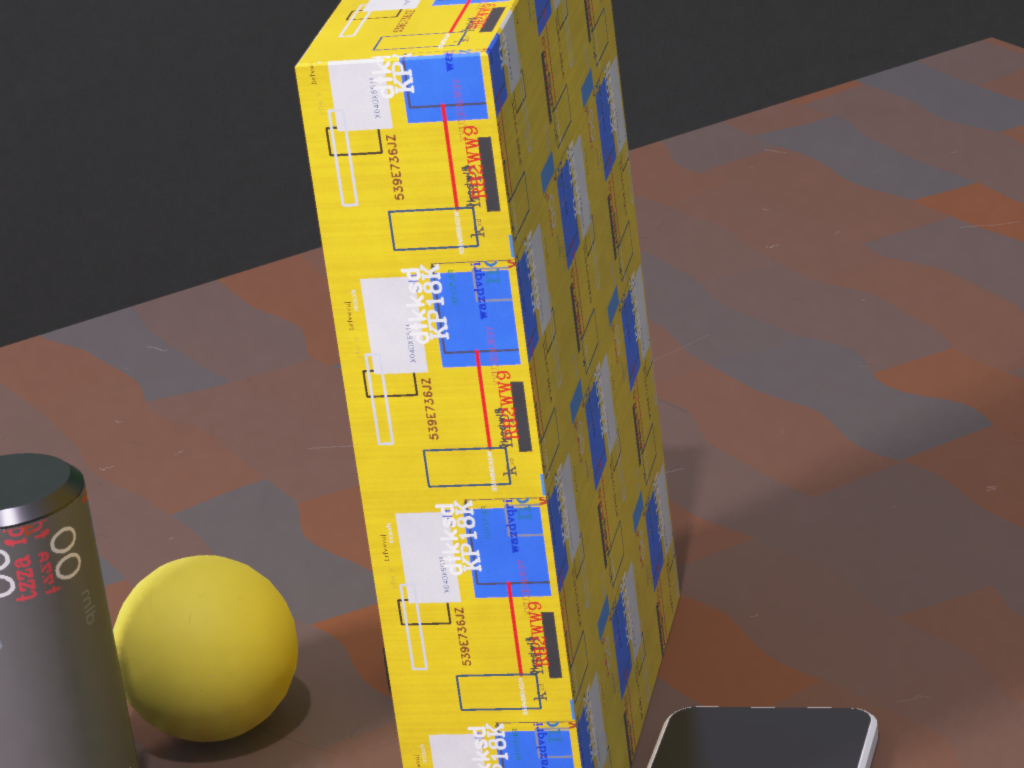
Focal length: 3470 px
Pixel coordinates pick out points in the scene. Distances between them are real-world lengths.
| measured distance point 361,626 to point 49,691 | 19.2 cm. |
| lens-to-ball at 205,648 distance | 121.4 cm. |
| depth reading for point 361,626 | 132.2 cm. |
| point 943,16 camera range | 442.3 cm. |
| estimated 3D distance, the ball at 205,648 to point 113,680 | 4.8 cm. |
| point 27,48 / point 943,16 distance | 127.0 cm. |
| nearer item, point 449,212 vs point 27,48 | Point 449,212. |
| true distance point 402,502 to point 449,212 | 10.0 cm. |
